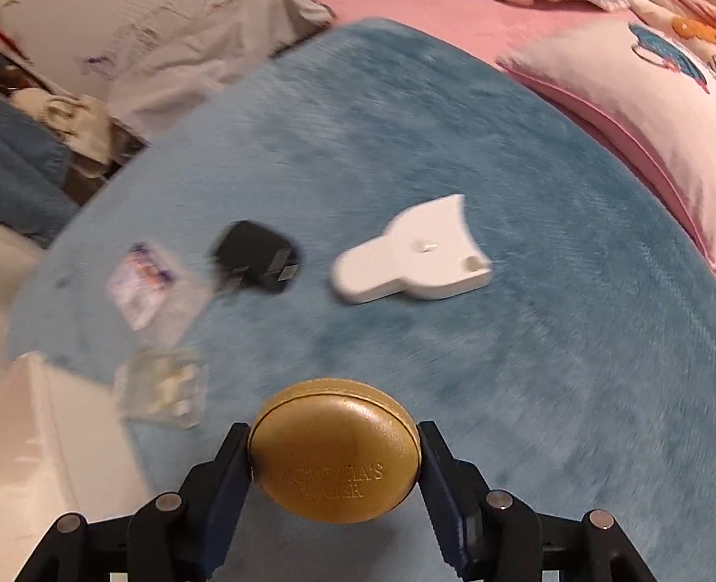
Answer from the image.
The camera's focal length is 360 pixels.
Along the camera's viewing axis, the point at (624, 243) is 18 centimeters out.
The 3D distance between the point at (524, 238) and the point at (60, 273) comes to 47 centimeters.
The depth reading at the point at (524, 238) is 20 centimeters.
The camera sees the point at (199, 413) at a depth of 21 centimeters.
